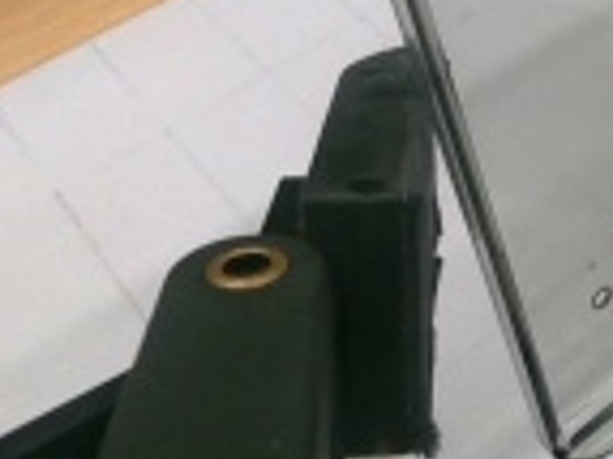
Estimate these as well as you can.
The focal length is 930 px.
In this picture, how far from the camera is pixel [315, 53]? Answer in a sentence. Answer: The camera is separated from pixel [315, 53] by 25.0 cm.
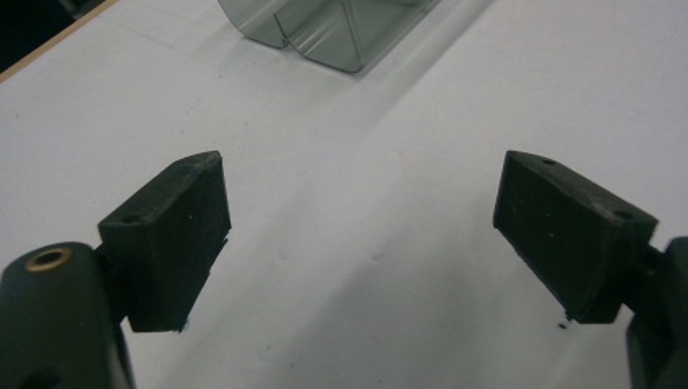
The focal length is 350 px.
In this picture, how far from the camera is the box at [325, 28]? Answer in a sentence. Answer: The camera is separated from the box at [325, 28] by 21.1 cm.
